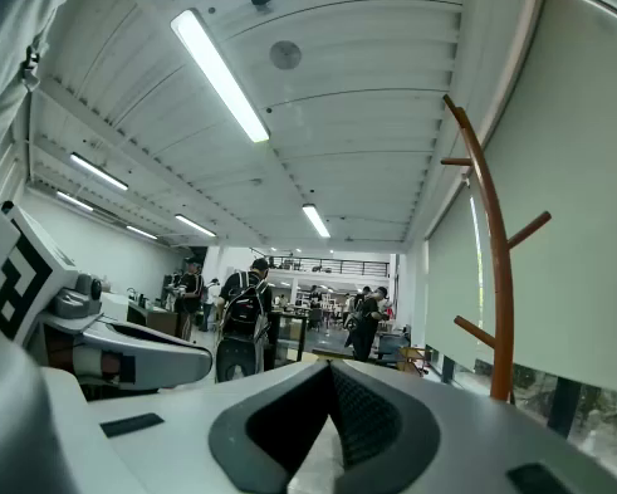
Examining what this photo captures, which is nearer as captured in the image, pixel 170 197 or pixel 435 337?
pixel 435 337

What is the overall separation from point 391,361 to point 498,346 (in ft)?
7.955

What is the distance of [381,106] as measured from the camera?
1.491 m

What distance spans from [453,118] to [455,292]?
1760 millimetres

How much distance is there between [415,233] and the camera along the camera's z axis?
127.89 inches

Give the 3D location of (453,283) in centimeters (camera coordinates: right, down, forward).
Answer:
(166.7, 39.6, 181.6)

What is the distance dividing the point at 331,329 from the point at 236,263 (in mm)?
3226

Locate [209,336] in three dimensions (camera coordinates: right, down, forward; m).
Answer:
(-2.432, 2.081, 4.070)

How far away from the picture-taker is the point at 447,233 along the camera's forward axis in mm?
2126

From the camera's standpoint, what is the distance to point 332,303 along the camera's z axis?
16.612 feet

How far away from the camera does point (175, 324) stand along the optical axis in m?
2.447

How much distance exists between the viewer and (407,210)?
10.042ft

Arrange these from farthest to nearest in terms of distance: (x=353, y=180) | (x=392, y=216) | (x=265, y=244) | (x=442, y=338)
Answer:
(x=265, y=244) → (x=392, y=216) → (x=353, y=180) → (x=442, y=338)

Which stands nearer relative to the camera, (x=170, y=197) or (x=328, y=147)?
(x=328, y=147)

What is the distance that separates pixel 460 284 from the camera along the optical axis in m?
1.613

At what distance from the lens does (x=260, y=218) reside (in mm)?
4288

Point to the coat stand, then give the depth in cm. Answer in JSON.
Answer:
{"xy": [499, 290], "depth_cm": 23.6}

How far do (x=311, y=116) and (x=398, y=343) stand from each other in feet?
11.361
